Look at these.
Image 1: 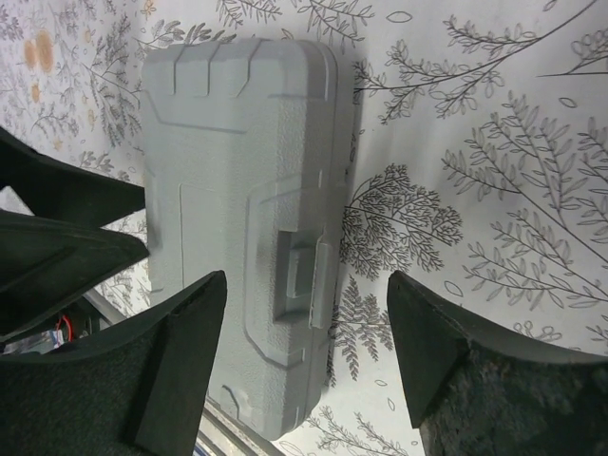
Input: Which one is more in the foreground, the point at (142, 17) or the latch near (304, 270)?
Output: The latch near (304, 270).
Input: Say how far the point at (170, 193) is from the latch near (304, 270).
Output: roughly 8.8 cm
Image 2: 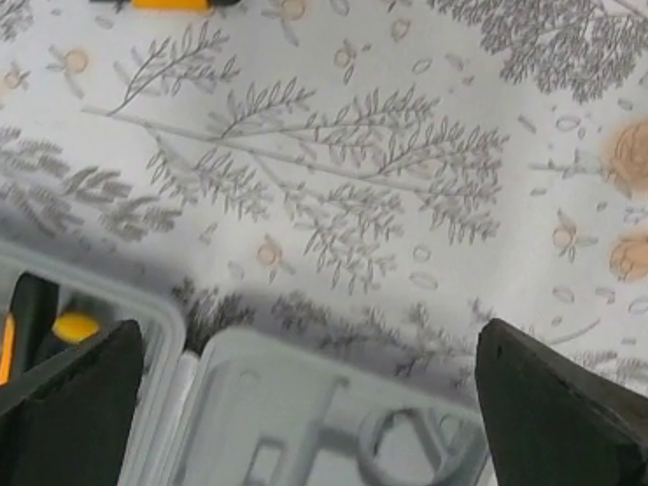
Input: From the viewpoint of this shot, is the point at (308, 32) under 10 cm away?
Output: No.
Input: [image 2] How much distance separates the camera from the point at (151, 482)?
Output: Roughly 28.1 cm from the viewpoint.
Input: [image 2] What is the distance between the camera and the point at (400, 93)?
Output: 26.4 cm or so.
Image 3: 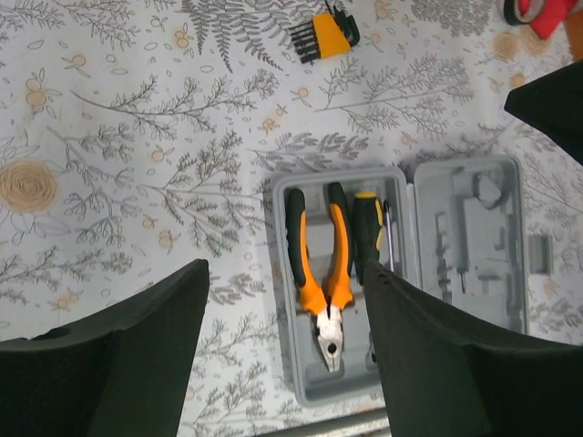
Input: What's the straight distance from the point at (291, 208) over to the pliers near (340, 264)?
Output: 6.4 cm
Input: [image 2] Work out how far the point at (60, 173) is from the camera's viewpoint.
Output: The camera is 27.7 cm from the point at (60, 173).
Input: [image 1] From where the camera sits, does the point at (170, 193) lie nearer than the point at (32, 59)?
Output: Yes.
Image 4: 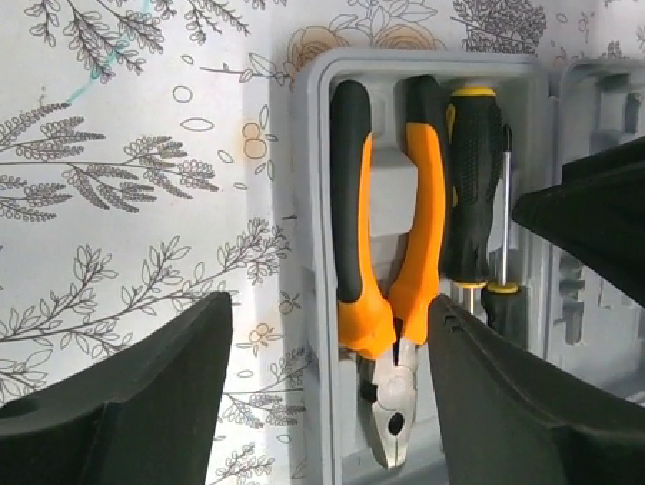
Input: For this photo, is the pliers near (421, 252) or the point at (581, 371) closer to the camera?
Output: The pliers near (421, 252) is the nearer one.
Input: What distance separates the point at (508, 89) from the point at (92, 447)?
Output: It's about 23.5 cm.
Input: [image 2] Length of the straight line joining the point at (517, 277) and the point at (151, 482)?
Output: 17.1 cm
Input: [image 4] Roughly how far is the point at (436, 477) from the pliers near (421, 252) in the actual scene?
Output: About 12.3 cm, straight-line.
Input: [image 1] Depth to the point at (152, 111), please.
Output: 19.7 cm or so.
